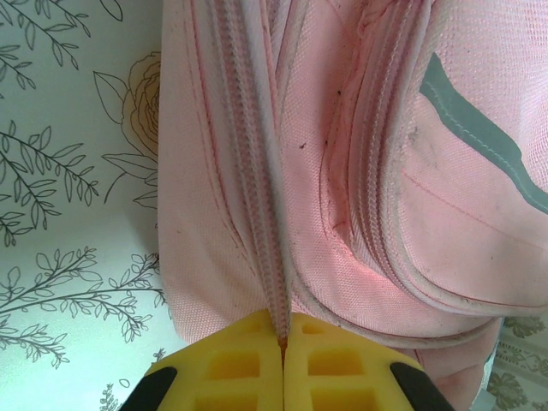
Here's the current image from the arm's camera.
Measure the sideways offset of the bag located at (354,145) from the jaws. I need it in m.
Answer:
Right by 0.023 metres
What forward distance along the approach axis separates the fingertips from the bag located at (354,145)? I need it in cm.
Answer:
Roughly 3.4 centimetres
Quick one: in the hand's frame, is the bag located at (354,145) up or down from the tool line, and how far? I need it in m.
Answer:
Up by 0.043 metres
